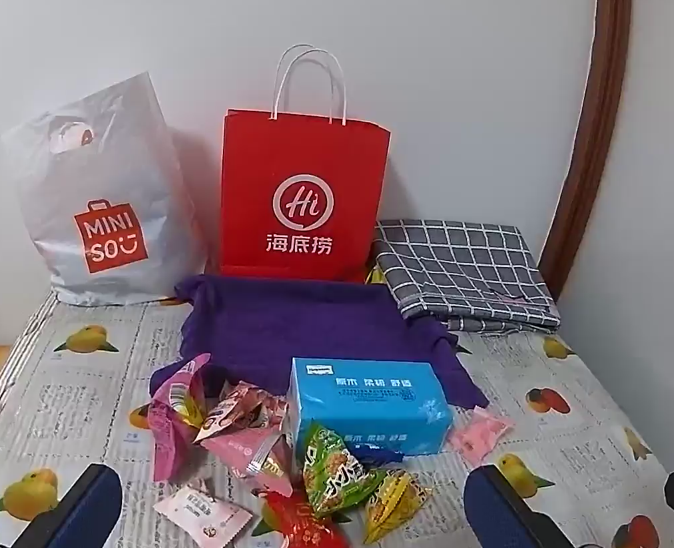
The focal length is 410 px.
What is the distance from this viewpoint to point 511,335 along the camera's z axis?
657 millimetres

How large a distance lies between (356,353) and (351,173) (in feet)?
0.823

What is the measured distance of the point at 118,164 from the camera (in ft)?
1.461

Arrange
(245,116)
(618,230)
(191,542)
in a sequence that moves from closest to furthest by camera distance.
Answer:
1. (191,542)
2. (245,116)
3. (618,230)

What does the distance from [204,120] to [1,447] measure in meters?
0.538

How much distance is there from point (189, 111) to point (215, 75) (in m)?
0.071

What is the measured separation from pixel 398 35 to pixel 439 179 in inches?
10.90

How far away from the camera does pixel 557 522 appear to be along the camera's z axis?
32.6cm

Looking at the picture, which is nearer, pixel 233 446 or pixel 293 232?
pixel 233 446

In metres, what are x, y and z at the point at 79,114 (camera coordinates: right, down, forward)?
(-0.289, -0.203, 0.387)

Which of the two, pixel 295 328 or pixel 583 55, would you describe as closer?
pixel 295 328

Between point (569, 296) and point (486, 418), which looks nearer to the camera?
point (486, 418)

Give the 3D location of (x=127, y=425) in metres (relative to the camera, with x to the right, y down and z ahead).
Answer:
(-0.214, 0.149, 0.358)

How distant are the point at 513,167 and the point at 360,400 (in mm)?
615

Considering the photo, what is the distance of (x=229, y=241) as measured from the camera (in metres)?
0.587

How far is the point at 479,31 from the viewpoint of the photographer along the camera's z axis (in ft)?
2.016

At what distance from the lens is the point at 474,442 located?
40.3 cm

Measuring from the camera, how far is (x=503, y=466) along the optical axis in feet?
1.298

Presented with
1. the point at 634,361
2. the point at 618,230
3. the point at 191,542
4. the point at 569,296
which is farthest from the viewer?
the point at 569,296

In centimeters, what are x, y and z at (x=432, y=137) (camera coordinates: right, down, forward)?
(17.2, -24.8, 70.0)

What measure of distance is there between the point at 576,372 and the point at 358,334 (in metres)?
0.381

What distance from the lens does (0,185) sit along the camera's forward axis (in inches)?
21.24

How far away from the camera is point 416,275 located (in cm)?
64.8
